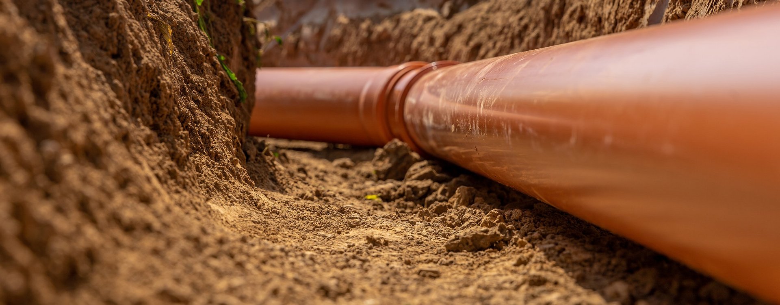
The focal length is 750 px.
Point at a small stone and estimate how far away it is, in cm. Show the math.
Position in the image: (473, 239)
Opposite edges: (444, 245), (501, 234)
Span in pixels = √((501 − 444)² + (245 − 234)²) = 58 px
Real span ≈ 6.1 cm
Distance from the camera = focal length × real span / span in pixels = 750 × 6.1 / 58 = 78.9 cm
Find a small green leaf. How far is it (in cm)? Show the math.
Position in the image: (233, 79)
Opposite edges: (218, 55), (245, 101)
Span in pixels = √((245 − 218)² + (101 − 55)²) = 53 px
Real span ≈ 7.4 cm
Distance from the camera = focal length × real span / span in pixels = 750 × 7.4 / 53 = 104.7 cm
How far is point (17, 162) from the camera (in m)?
0.539
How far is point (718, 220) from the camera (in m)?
0.578
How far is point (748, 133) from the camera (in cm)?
55.3
